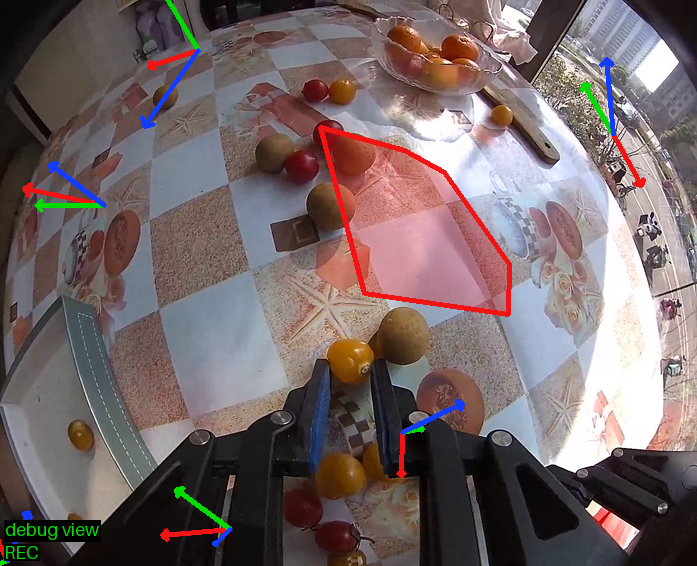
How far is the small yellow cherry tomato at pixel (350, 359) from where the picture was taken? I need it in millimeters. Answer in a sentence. Looking through the camera, the small yellow cherry tomato at pixel (350, 359) is about 112 mm away.
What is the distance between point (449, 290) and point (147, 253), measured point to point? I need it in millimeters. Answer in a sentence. The actual distance between point (449, 290) and point (147, 253) is close to 192 mm.
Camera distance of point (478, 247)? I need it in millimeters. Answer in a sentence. By my estimate, point (478, 247) is 154 mm from the camera.
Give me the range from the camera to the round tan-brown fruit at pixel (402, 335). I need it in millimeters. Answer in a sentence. Measured from the camera, the round tan-brown fruit at pixel (402, 335) is 118 mm away.
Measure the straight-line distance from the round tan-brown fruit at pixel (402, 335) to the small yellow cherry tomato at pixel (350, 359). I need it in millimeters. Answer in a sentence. A straight line from the round tan-brown fruit at pixel (402, 335) to the small yellow cherry tomato at pixel (350, 359) would be 26 mm long.
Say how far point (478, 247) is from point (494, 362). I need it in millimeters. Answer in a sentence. The 3D distance between point (478, 247) and point (494, 362) comes to 71 mm.
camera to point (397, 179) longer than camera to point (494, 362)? yes
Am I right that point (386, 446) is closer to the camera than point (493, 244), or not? yes
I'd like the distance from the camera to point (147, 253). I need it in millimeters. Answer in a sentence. In this image, the depth of point (147, 253) is roughly 138 mm.
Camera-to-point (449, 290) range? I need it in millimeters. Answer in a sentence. Point (449, 290) sits 147 mm from the camera.
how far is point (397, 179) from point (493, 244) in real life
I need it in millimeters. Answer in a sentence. The distance of point (493, 244) from point (397, 179) is about 76 mm.
